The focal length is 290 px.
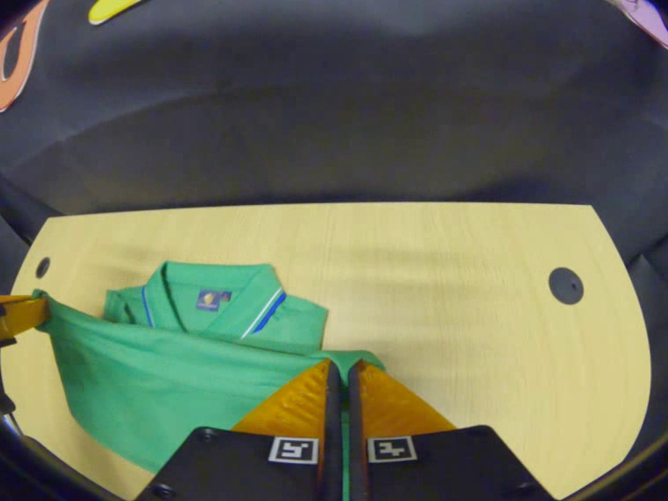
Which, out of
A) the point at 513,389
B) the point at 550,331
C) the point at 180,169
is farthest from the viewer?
the point at 180,169

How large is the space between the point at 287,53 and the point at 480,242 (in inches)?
12.29

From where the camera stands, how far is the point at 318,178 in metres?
0.340

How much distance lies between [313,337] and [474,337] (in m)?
0.156

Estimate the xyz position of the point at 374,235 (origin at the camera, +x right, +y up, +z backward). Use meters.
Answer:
(0.047, 0.020, -0.332)

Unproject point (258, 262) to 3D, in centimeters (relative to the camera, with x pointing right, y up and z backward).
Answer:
(-8.7, -1.7, -32.1)

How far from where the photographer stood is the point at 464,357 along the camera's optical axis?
0.756 ft

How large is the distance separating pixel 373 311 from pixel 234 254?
0.180 m

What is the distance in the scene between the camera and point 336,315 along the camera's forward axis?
0.273 meters

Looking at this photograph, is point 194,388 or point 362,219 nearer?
point 194,388

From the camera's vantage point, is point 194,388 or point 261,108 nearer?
point 194,388

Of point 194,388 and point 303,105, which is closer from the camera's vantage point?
point 194,388

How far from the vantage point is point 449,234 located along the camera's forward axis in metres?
0.324

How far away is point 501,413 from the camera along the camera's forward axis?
186mm

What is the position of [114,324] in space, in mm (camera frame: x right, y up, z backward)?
(-232, -92, -225)

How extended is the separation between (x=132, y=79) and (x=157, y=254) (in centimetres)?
26.2

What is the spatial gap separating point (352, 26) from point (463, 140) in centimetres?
18.3

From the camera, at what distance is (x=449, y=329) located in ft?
0.823

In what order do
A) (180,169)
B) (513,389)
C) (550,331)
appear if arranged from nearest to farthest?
(513,389) < (550,331) < (180,169)

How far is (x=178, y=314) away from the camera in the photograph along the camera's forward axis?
0.278 meters

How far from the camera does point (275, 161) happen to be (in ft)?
1.034

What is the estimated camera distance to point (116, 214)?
1.312 feet

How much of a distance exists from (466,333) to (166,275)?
0.343 meters
